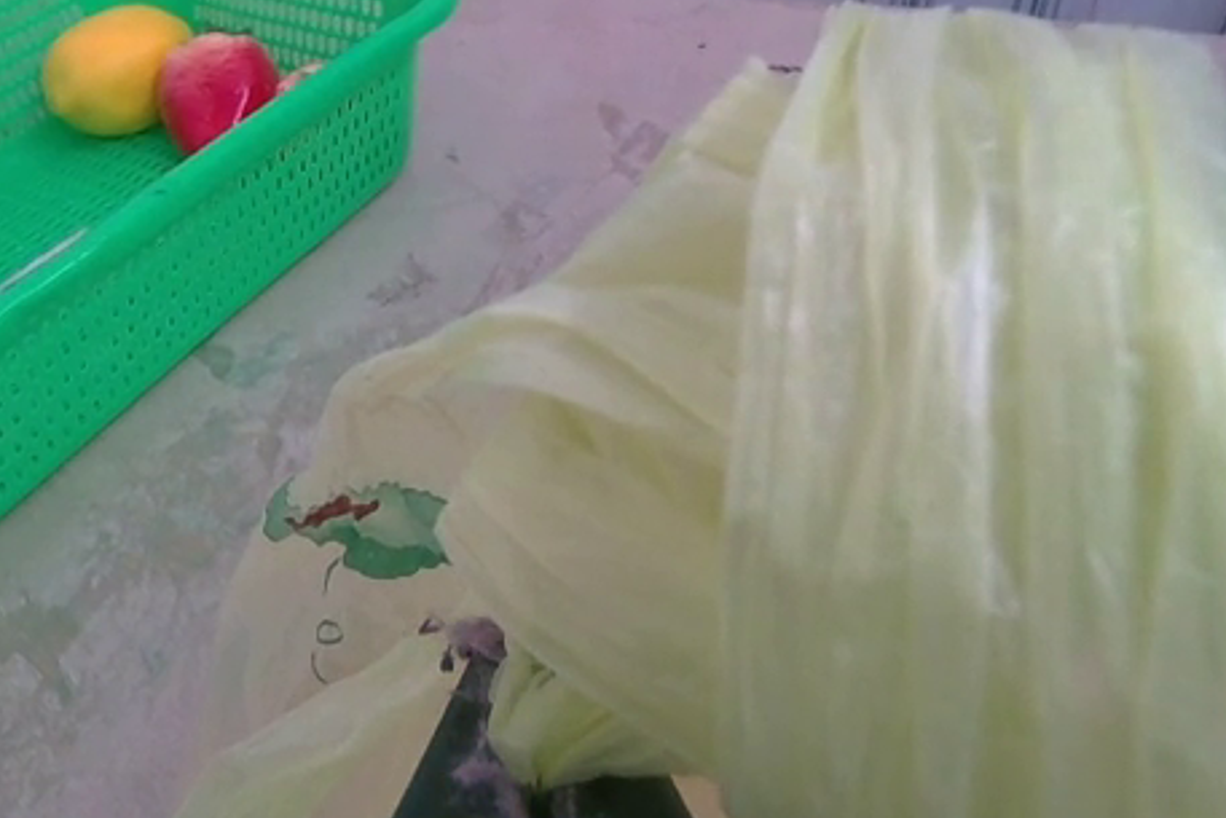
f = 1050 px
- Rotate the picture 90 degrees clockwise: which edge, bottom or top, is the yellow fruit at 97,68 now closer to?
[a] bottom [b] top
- b
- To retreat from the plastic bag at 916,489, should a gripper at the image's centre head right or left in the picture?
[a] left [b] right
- a
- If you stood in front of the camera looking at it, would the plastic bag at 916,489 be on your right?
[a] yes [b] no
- b
